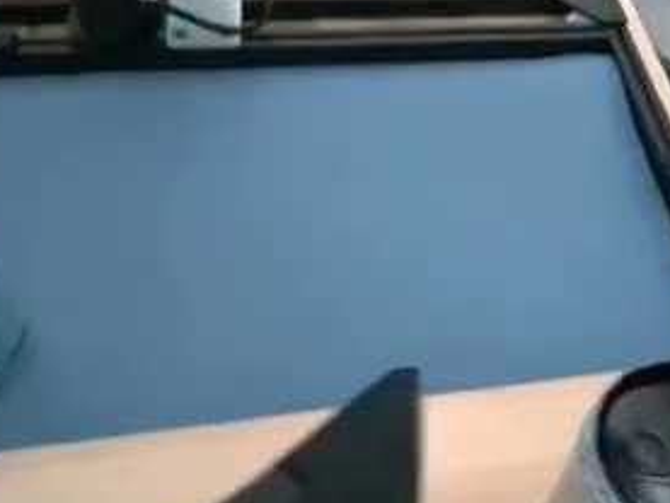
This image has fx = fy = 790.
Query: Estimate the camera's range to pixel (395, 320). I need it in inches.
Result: 18.2
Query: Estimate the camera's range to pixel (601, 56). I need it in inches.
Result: 23.7
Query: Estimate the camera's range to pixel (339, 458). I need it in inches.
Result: 3.0
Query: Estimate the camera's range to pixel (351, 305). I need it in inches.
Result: 18.6
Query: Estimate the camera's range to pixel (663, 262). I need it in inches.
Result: 19.0
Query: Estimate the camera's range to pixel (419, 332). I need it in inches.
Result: 18.0
